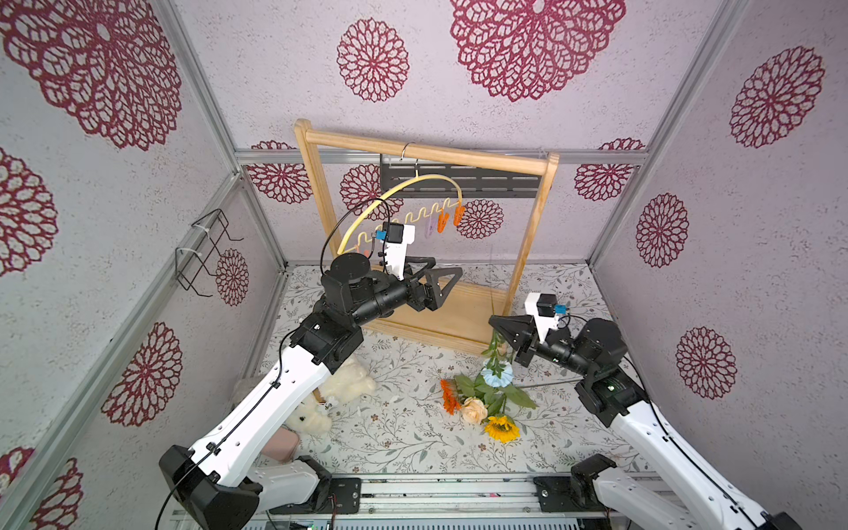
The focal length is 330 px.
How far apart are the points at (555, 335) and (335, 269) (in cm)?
40.5
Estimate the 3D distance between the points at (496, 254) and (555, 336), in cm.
71.7
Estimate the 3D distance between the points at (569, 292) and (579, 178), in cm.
37.8
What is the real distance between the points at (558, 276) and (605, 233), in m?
0.218
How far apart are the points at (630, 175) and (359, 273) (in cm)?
97.4
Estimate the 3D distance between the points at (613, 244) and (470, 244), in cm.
50.4
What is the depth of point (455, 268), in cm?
56.3
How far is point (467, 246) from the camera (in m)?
1.238
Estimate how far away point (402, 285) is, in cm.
54.7
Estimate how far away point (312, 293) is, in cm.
115.0
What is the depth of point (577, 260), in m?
1.282
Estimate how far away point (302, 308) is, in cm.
111.6
